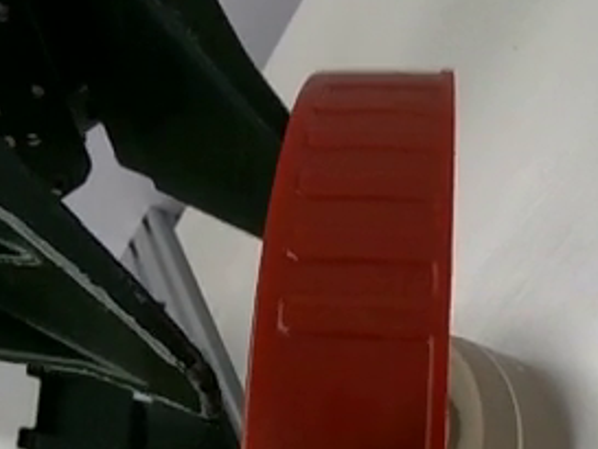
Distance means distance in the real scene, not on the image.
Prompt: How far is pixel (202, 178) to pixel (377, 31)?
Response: 46.9 centimeters

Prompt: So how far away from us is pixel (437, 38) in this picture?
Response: 56.5 centimeters

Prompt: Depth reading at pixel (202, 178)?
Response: 17.9 centimeters

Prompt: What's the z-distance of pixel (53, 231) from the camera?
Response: 13.3 centimeters

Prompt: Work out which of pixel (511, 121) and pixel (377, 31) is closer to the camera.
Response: pixel (511, 121)

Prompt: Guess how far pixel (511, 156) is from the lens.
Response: 47.2 centimeters

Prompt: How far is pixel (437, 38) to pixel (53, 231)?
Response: 46.5 centimeters

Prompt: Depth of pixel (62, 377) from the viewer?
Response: 55.1 centimeters

